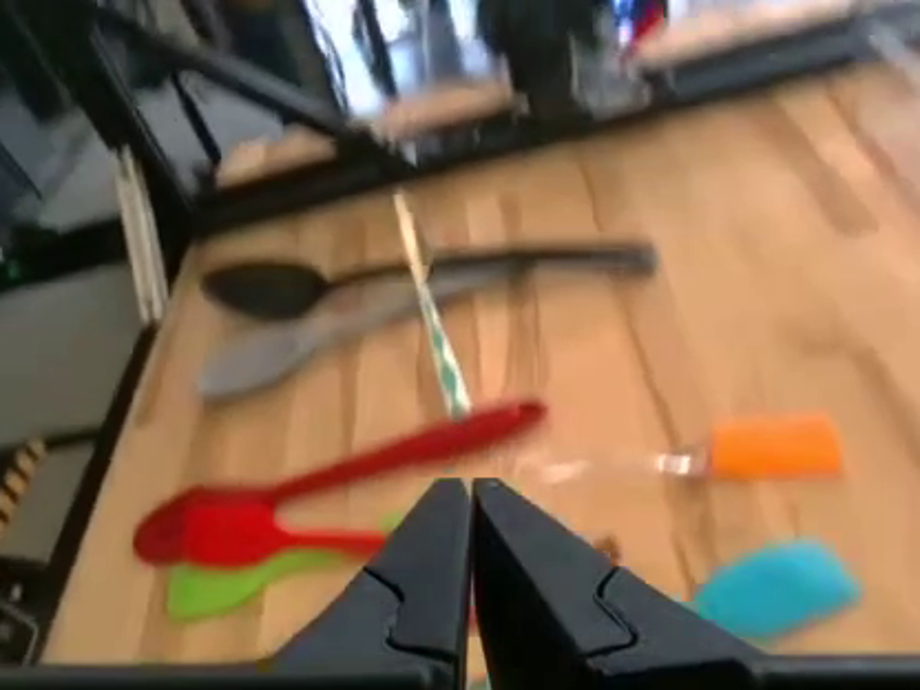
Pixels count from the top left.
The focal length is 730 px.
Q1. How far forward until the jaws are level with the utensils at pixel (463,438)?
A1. It's 0.294 m.

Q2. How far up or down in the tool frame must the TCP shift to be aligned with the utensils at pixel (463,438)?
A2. You'd move 0.120 m down.

